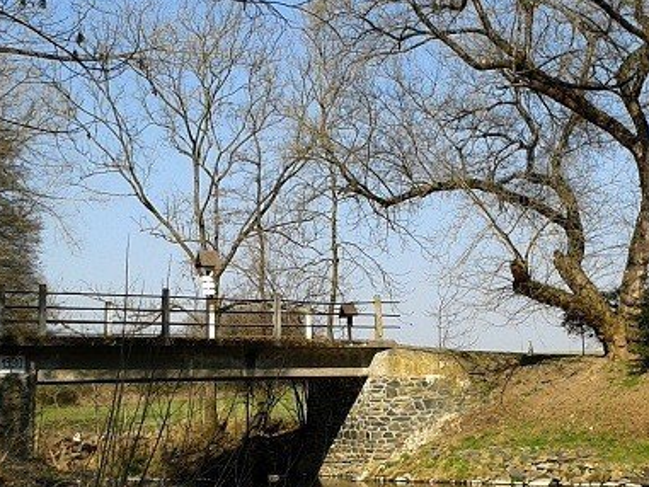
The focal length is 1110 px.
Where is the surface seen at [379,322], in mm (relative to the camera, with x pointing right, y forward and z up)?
(1479, 29772, -2132)

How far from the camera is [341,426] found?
29.8 meters

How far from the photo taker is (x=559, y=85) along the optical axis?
26610 millimetres

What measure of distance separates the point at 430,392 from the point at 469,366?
164 cm

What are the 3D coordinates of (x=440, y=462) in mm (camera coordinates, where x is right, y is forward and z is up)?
(2830, 26857, -5332)

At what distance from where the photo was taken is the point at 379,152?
28.4 metres

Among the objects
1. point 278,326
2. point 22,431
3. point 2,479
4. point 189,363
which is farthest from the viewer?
point 278,326

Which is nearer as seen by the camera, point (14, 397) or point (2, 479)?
point (2, 479)

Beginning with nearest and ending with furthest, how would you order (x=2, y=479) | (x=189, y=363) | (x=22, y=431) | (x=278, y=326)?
(x=189, y=363), (x=2, y=479), (x=22, y=431), (x=278, y=326)

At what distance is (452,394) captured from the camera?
96.5 feet

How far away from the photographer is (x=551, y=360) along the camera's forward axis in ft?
99.8

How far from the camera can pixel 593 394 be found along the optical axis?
27.1 meters

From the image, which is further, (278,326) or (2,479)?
(278,326)

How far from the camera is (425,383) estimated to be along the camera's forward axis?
29254mm

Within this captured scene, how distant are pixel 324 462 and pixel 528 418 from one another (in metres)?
5.83

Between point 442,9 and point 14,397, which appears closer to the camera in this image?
point 14,397

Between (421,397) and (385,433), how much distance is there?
1.33m

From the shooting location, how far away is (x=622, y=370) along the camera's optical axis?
27.9 meters

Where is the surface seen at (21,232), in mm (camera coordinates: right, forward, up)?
(-7145, 26629, 264)

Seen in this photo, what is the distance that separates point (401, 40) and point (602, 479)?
11.6m

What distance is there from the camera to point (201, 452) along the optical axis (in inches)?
388

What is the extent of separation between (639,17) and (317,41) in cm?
821

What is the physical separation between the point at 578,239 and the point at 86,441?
1297 cm
